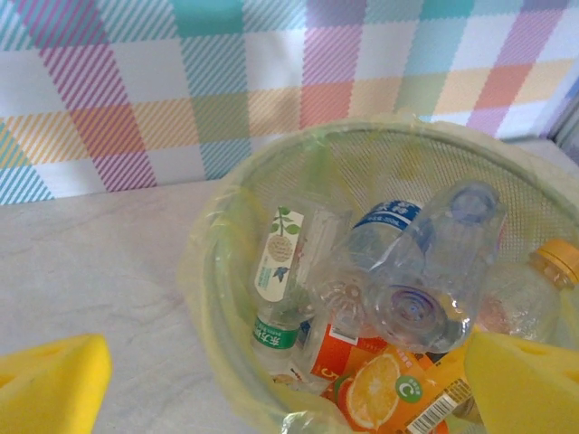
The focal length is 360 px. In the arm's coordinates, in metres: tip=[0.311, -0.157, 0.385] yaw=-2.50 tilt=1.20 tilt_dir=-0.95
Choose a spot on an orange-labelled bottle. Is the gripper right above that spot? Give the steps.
Orange-labelled bottle: pixel (366, 390)
Where the gripper would land: (277, 428)
Offset right in the picture ≈ 0.061 m
Offset up in the picture ≈ 0.038 m
Picture right, in the arm's axes = (cos(yaw), sin(yaw)) = (cos(-2.50), sin(-2.50)) = (-0.801, -0.598)
Picture up, in the arm's axes = (-sin(yaw), cos(yaw)) = (0.598, -0.801)
Move = offset right × picture right + offset up × picture up = 0.061 × (-0.801, -0.598) + 0.038 × (0.598, -0.801) = (-0.026, -0.067) m
Target = tip + move = (0.311, -0.157) + (-0.026, -0.067) = (0.285, -0.224) m
Distance to move = √((-0.026)² + (-0.067)²) = 0.072 m
Lined up (within 0.02 m)? 0.072 ≥ 0.02, so no
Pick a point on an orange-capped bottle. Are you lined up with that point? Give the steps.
Orange-capped bottle: pixel (543, 272)
Where the gripper would land: (277, 428)
Offset right in the picture ≈ 0.171 m
Offset up in the picture ≈ 0.091 m
Picture right, in the arm's axes = (cos(yaw), sin(yaw)) = (cos(-2.50), sin(-2.50)) = (-0.801, -0.598)
Picture up, in the arm's axes = (-sin(yaw), cos(yaw)) = (0.598, -0.801)
Move = offset right × picture right + offset up × picture up = 0.171 × (-0.801, -0.598) + 0.091 × (0.598, -0.801) = (-0.083, -0.175) m
Target = tip + move = (0.311, -0.157) + (-0.083, -0.175) = (0.228, -0.332) m
Distance to move = √((-0.083)² + (-0.175)²) = 0.194 m
Lined up (within 0.02 m)? 0.194 ≥ 0.02, so no
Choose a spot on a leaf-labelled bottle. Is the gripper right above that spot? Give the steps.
Leaf-labelled bottle: pixel (281, 249)
Where the gripper would land: (277, 428)
Offset right in the picture ≈ 0.003 m
Offset up in the picture ≈ 0.143 m
Picture right, in the arm's axes = (cos(yaw), sin(yaw)) = (cos(-2.50), sin(-2.50)) = (-0.801, -0.598)
Picture up, in the arm's axes = (-sin(yaw), cos(yaw)) = (0.598, -0.801)
Move = offset right × picture right + offset up × picture up = 0.003 × (-0.801, -0.598) + 0.143 × (0.598, -0.801) = (0.083, -0.116) m
Target = tip + move = (0.311, -0.157) + (0.083, -0.116) = (0.394, -0.273) m
Distance to move = √(0.083² + (-0.116)²) = 0.143 m
Lined up (within 0.02 m)? 0.143 ≥ 0.02, so no
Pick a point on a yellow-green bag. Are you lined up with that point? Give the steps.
Yellow-green bag: pixel (197, 272)
Where the gripper would land: (277, 428)
Offset right in the picture ≈ -0.047 m
Offset up in the picture ≈ 0.078 m
Picture right, in the arm's axes = (cos(yaw), sin(yaw)) = (cos(-2.50), sin(-2.50)) = (-0.801, -0.598)
Picture up, in the arm's axes = (-sin(yaw), cos(yaw)) = (0.598, -0.801)
Move = offset right × picture right + offset up × picture up = -0.047 × (-0.801, -0.598) + 0.078 × (0.598, -0.801) = (0.084, -0.034) m
Target = tip + move = (0.311, -0.157) + (0.084, -0.034) = (0.395, -0.191) m
Distance to move = √(0.084² + (-0.034)²) = 0.091 m
Lined up (within 0.02 m)? 0.091 ≥ 0.02, so no
